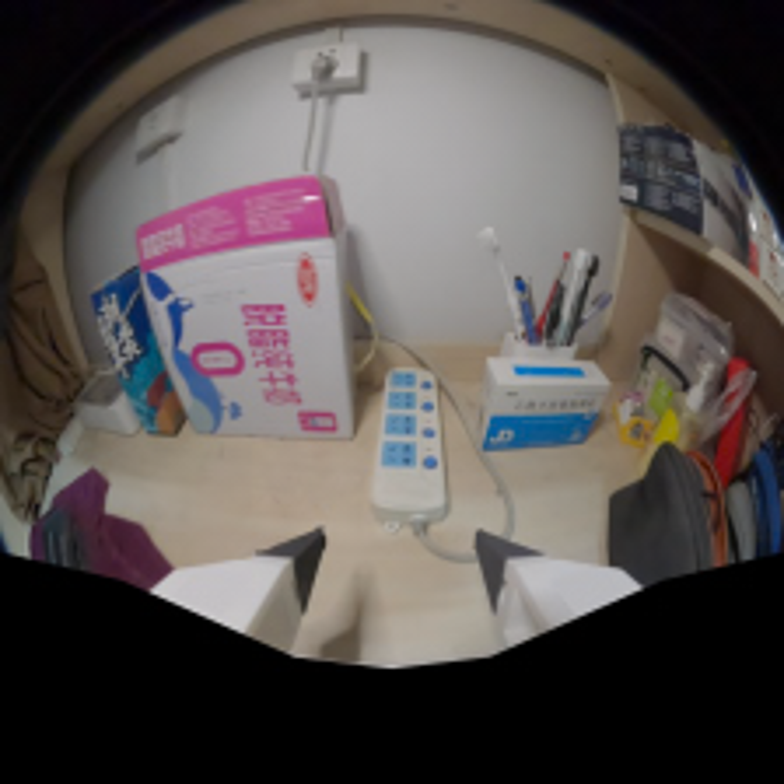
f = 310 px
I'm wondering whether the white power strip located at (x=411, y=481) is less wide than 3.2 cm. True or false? False.
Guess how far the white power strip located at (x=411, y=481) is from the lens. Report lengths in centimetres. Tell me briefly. 27.0 cm or so.
